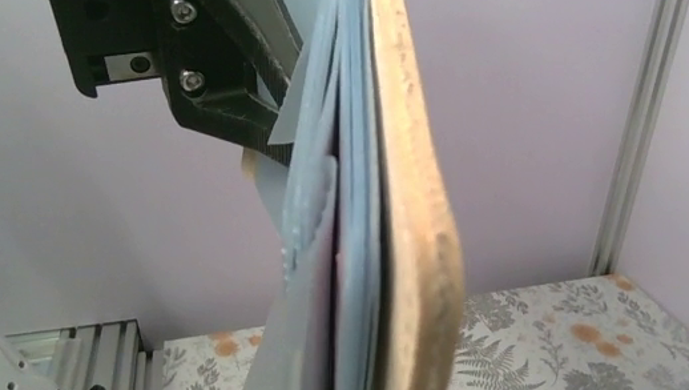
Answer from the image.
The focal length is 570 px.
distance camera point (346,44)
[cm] 7.1cm
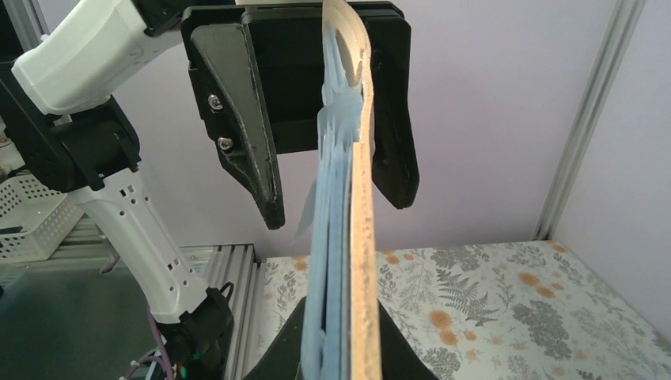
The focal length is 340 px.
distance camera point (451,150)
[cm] 72.8cm
